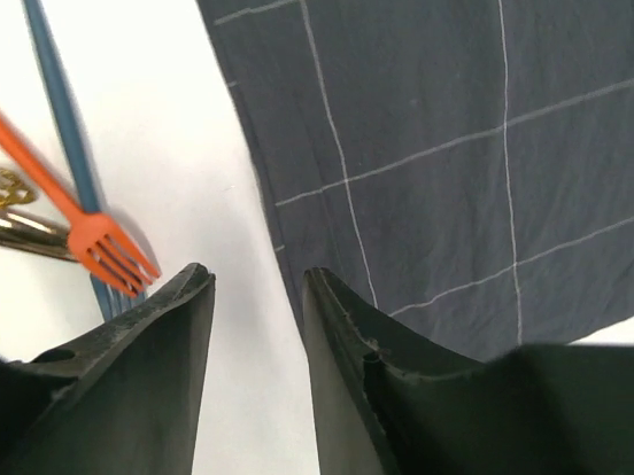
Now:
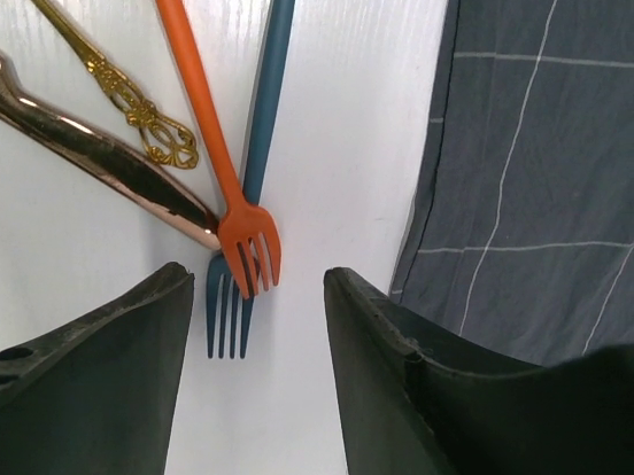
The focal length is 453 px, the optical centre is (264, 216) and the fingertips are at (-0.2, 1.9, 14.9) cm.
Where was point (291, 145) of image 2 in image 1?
[113, 154]
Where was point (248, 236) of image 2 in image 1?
[95, 241]
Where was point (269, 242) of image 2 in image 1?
[118, 240]
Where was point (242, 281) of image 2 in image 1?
[113, 281]
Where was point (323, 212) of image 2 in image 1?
[170, 200]
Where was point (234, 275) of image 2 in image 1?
[99, 277]
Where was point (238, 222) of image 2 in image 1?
[82, 232]
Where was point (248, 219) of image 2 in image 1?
[90, 227]
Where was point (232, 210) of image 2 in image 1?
[73, 224]
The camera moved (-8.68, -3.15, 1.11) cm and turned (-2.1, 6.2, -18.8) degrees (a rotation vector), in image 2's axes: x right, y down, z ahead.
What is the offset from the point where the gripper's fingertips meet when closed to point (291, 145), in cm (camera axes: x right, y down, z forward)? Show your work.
Match in image 1: (113, 154)
Lens distortion: small
Corrected for the turn = (113, 154) rotated by (2.1, -6.2, 18.8) degrees = (89, 78)
Disparity in x = 89 - 291 = -202 px
Pixels from centre = 89 - 264 = -175 px
Depth = (focal length * move right - pixels from centre * move ahead) / disparity = (453 * (-8.68) - (-175) * 1.11) / (-202) = (-3932.04 - (-194.25)) / (-202) = -3737.79 / (-202) = 18.5 cm
Right of the camera = (x - centre x) * depth / focal length = (291 - 264) * 18.5 / 453 = 1.1 cm
Down from the camera = (y - centre y) * depth / focal length = (145 - 216) * 18.5 / 453 = -2.9 cm
Offset = (right, down, depth) - fingertips = (1.1, -2.9, 18.5) - (-0.2, 1.9, 14.9) = (1.3, -4.8, 3.6) cm
Between the fingers? no
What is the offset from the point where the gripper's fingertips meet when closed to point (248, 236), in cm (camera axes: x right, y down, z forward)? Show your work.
Match in image 1: (95, 241)
Lens distortion: small
Corrected for the turn = (95, 241) rotated by (2.1, -6.2, 18.8) degrees = (41, 159)
Disparity in x = 41 - 248 = -207 px
Pixels from centre = 41 - 264 = -223 px
Depth = (focal length * move right - pixels from centre * move ahead) / disparity = (453 * (-8.68) - (-223) * 1.11) / (-207) = (-3932.04 - (-247.53)) / (-207) = -3684.51 / (-207) = 17.8 cm
Right of the camera = (x - centre x) * depth / focal length = (248 - 264) * 17.8 / 453 = -0.6 cm
Down from the camera = (y - centre y) * depth / focal length = (236 - 216) * 17.8 / 453 = 0.8 cm
Offset = (right, down, depth) - fingertips = (-0.6, 0.8, 17.8) - (-0.2, 1.9, 14.9) = (-0.4, -1.1, 2.9) cm
Between the fingers? no
